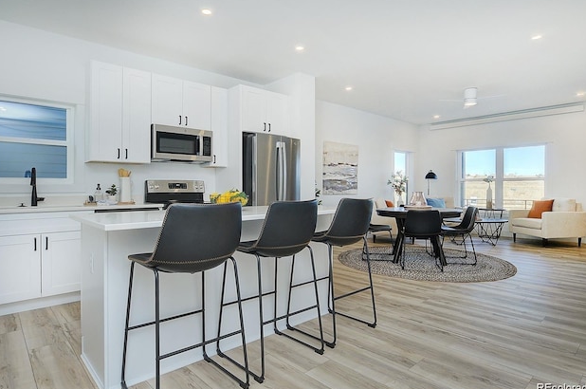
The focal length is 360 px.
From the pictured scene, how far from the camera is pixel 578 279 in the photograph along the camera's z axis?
412 centimetres

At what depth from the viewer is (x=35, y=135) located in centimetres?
377

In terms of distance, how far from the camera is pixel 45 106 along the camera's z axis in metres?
3.81

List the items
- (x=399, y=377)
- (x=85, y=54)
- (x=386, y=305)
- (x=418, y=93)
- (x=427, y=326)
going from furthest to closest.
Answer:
(x=418, y=93) > (x=85, y=54) > (x=386, y=305) > (x=427, y=326) > (x=399, y=377)

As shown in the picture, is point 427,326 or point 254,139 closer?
point 427,326

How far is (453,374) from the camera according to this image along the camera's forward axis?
2007mm

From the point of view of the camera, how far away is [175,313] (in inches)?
83.3

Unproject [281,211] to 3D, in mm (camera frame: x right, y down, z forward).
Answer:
(-67, 95, 2057)

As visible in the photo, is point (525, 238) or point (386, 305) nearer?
point (386, 305)

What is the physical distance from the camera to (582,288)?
12.2 feet

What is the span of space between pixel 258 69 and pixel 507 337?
4094 mm

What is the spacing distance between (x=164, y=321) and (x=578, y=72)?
6.09 metres

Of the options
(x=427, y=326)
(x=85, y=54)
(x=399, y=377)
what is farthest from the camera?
(x=85, y=54)

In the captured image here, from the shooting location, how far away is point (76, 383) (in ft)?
6.35

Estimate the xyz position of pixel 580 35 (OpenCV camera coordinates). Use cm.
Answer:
(304, -168, 379)

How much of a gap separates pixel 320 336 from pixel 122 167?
3.13 meters

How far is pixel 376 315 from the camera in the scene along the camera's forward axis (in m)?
2.96

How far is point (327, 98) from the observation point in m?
6.54

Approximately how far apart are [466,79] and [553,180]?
3.49 metres

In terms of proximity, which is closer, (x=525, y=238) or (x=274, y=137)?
(x=274, y=137)

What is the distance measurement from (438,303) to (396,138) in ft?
19.0

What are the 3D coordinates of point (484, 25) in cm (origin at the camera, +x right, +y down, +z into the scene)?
(188, -167, 354)

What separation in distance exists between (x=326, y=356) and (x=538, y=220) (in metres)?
6.08
